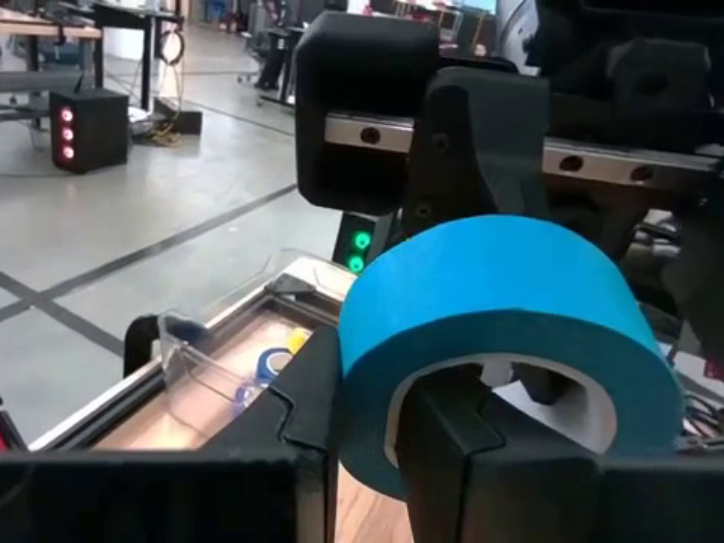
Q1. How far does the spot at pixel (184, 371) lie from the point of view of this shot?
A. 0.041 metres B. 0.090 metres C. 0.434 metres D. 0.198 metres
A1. C. 0.434 metres

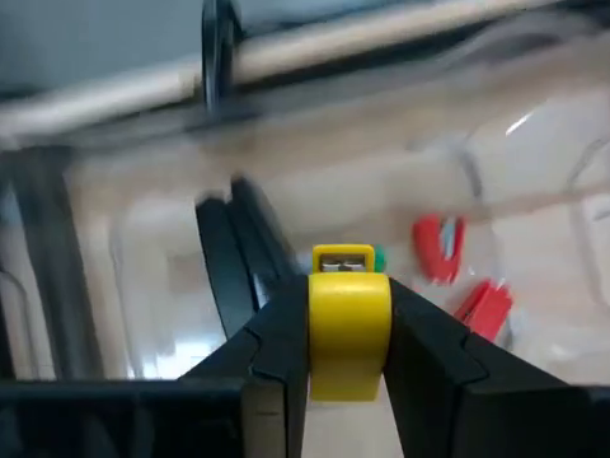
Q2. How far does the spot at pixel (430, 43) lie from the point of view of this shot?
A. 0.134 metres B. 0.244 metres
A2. B. 0.244 metres

